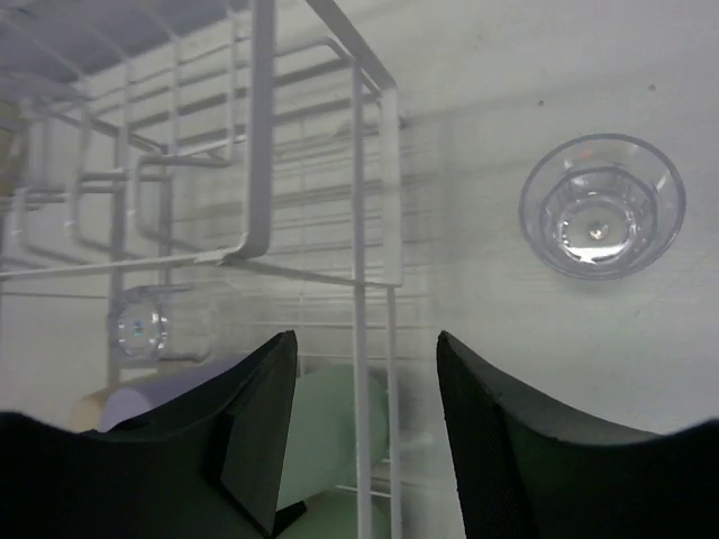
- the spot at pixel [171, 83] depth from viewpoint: 54.6 centimeters
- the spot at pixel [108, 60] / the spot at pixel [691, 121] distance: 69.9 centimeters
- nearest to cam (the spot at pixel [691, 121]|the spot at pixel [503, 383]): the spot at pixel [503, 383]
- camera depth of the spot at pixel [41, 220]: 65.8 centimeters
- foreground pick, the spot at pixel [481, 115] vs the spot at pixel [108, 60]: the spot at pixel [481, 115]
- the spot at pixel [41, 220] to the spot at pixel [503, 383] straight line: 77.6 centimeters
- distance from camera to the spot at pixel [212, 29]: 52.6 centimeters
